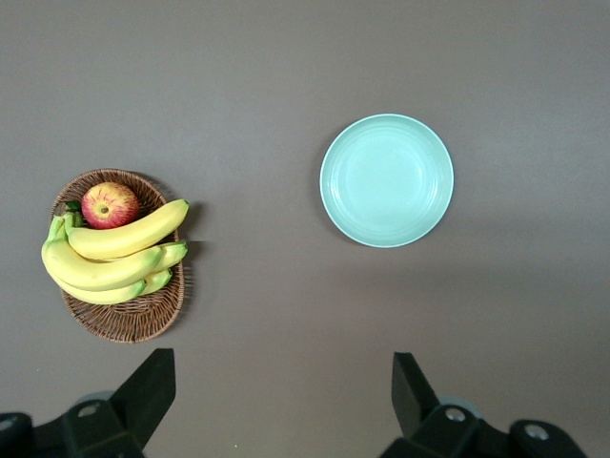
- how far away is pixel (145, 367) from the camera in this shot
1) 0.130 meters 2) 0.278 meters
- 1) 0.130 meters
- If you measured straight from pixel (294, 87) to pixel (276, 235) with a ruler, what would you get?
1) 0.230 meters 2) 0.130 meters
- 1) 0.230 meters
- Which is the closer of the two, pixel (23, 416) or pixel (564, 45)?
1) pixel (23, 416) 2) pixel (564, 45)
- 1) pixel (23, 416)
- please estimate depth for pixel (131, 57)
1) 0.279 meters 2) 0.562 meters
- 2) 0.562 meters
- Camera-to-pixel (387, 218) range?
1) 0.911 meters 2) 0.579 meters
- 2) 0.579 meters
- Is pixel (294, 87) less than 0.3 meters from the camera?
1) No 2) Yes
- 1) No
